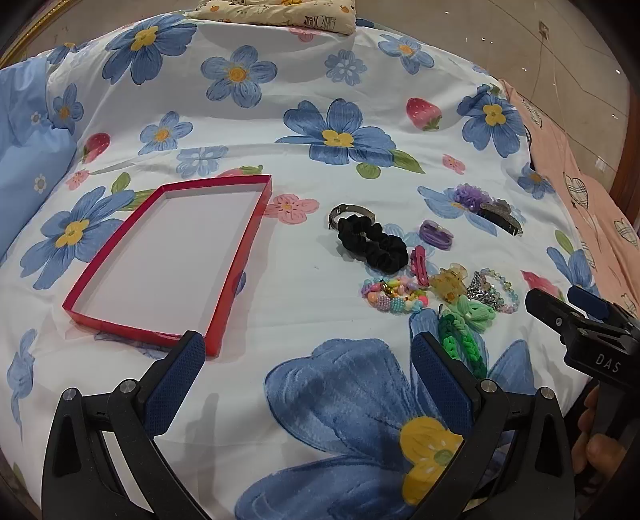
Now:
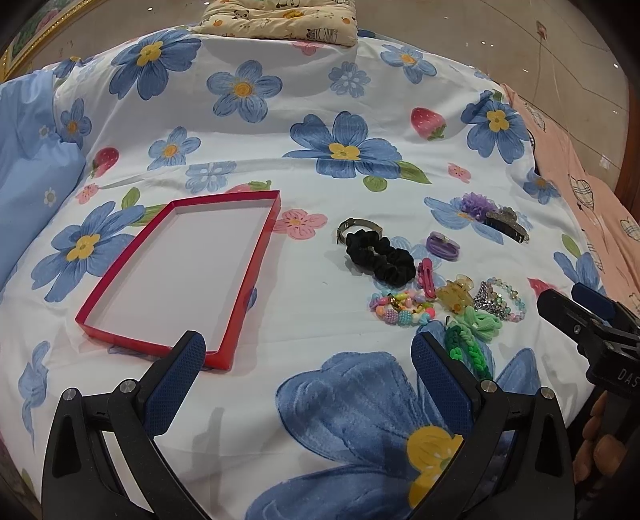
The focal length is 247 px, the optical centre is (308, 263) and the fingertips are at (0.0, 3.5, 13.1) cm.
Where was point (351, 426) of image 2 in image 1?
[343, 416]
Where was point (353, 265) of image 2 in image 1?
[345, 250]
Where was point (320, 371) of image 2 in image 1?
[310, 357]
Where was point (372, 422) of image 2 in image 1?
[364, 411]
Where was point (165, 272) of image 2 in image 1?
[154, 257]
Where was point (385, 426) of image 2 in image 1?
[377, 415]
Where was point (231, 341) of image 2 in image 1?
[219, 325]
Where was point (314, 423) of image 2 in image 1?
[304, 412]
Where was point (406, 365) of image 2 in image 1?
[399, 353]
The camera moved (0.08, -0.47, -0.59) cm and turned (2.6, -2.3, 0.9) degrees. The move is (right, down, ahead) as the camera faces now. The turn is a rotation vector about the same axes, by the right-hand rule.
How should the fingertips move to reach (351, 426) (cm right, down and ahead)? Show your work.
Same point in image 1: (343, 416)
Lens distortion: too large to triangulate
Depth ≈ 14.3 cm
Right of the camera ≈ 3.0 cm
Down from the camera ≈ 11.4 cm
From the fingertips = (right, down, depth) - fingertips = (3.0, 11.4, 14.3) - (0.0, 3.5, 13.1) = (3.0, 7.9, 1.2) cm
Would closing now pinch that exact spot? no
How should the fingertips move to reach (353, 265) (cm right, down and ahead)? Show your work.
Same point in image 1: (345, 250)
Lens distortion: small
Corrected for the turn = (345, 250) rotated by (-2.6, 2.3, -0.9) degrees = (355, 261)
Shift in y = 261 - 265 = -4 px, too small to triangulate
Depth ≈ 28.8 cm
Right of the camera = (x - centre x) × depth / focal length = (353 - 308) × 28.8 / 247 = 5.2 cm
Down from the camera = (y - centre y) × depth / focal length = (265 - 263) × 28.8 / 247 = 0.2 cm
From the fingertips = (right, down, depth) - fingertips = (5.2, 0.2, 28.8) - (0.0, 3.5, 13.1) = (5.2, -3.3, 15.7) cm
Would closing now pinch that exact spot? no
